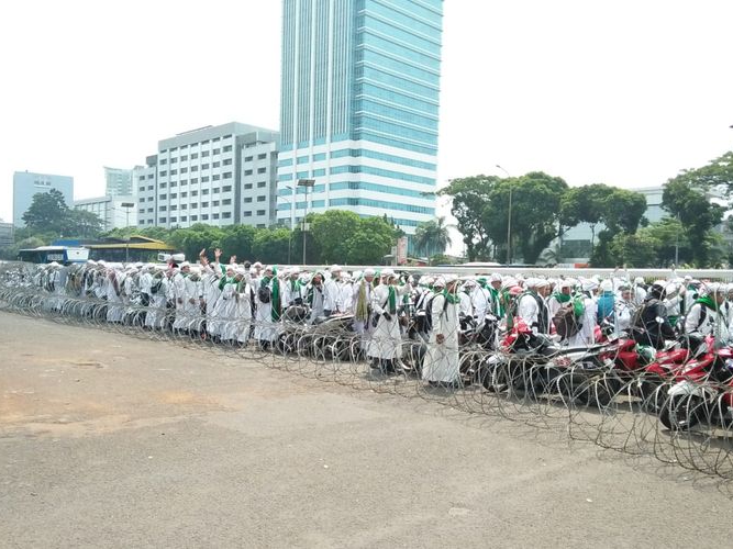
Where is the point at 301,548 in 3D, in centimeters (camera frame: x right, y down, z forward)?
(-42, 177, 424)

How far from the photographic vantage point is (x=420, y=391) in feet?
31.9

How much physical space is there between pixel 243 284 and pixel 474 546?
37.4 ft

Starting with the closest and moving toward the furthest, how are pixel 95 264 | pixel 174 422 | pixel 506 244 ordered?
1. pixel 174 422
2. pixel 95 264
3. pixel 506 244

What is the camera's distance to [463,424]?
7.73 meters

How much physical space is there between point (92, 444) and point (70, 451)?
0.30m

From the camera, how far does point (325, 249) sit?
214 feet

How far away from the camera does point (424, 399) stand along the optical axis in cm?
919

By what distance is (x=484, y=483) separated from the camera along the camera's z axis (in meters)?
5.64

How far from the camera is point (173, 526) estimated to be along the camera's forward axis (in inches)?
178

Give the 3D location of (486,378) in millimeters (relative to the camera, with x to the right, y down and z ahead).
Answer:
(1710, 1483, 9373)

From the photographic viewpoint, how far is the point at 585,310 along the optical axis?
1118cm

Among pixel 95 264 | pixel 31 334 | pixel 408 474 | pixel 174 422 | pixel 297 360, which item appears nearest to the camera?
pixel 408 474

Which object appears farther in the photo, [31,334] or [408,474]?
[31,334]

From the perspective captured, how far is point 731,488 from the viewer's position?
5.69 m

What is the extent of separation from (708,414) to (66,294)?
18.8 meters

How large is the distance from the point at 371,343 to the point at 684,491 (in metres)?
6.52

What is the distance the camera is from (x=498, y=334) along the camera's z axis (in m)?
10.9

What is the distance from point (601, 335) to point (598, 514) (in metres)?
6.12

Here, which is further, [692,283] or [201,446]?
[692,283]

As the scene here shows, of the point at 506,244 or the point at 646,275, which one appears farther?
the point at 506,244

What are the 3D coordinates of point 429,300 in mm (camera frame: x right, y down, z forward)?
(1034, 427, 10843)

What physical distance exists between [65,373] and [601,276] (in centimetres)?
1280
